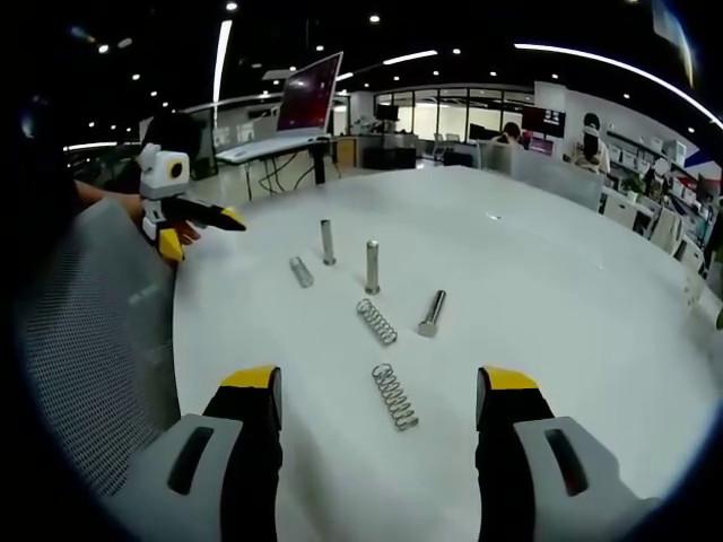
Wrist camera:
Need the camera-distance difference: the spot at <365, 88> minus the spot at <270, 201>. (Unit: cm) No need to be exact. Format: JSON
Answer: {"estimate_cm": 461}
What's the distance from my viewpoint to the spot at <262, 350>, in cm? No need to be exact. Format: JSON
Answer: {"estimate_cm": 19}
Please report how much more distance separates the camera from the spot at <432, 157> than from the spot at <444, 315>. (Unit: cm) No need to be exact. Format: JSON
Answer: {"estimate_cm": 518}
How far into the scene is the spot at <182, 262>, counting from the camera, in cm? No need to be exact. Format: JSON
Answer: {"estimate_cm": 32}
